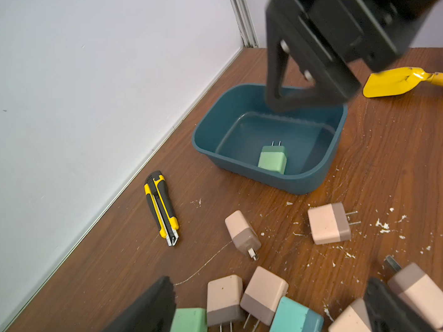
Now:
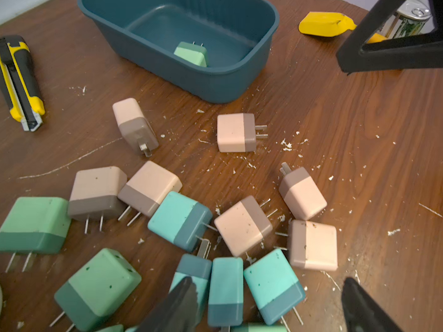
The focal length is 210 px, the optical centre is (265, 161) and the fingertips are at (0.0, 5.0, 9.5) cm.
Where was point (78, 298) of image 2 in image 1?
out of view
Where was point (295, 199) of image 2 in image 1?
[414, 304]
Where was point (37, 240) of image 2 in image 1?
out of view
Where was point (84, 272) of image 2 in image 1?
out of view
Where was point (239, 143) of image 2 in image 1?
[334, 236]
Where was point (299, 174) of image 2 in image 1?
[412, 273]
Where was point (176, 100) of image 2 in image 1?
[267, 196]
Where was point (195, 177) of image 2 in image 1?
[298, 274]
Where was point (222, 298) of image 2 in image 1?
out of view
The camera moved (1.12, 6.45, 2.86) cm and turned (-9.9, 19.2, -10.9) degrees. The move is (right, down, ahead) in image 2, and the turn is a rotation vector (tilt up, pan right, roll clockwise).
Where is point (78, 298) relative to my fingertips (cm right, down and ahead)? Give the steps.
Match in image 1: out of view, so can't triangulate
Estimated depth ≈ 16.6 cm
Right of the camera ≈ -15.0 cm
Down from the camera ≈ 10.1 cm
From the fingertips = (right, down, depth) - fingertips = (-15.0, 10.1, 16.6) - (0.0, 5.0, 9.5) = (-15.0, 5.1, 7.1) cm
If I closed now, would that point be between the fingertips? no
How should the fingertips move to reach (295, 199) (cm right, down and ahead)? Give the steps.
Match in image 1: (414, 304)
Lens distortion: small, but non-square pixels can throw off triangulation
Estimated depth ≈ 21.1 cm
Right of the camera ≈ 3.0 cm
Down from the camera ≈ 3.5 cm
From the fingertips = (right, down, depth) - fingertips = (3.0, 3.5, 21.1) - (0.0, 5.0, 9.5) = (3.0, -1.5, 11.6) cm
If I closed now, would that point be between the fingertips? no
